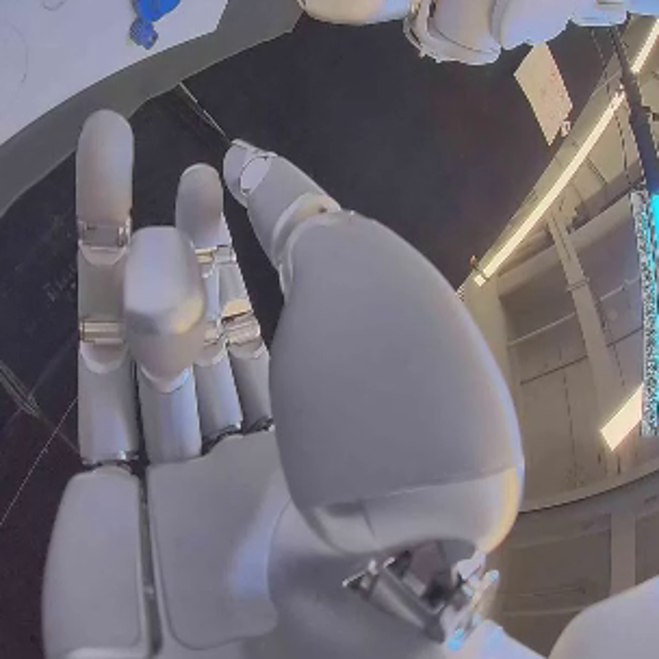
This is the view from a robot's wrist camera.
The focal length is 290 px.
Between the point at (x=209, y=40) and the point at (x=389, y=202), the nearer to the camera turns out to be the point at (x=209, y=40).
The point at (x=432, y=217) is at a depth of 1.043 metres.
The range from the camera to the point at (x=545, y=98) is 0.831 metres.
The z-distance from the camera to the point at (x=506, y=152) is 0.938 metres.
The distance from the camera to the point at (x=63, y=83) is 0.128 metres.
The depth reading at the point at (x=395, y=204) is 1.021 metres.
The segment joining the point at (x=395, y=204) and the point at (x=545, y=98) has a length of 0.737 metres.
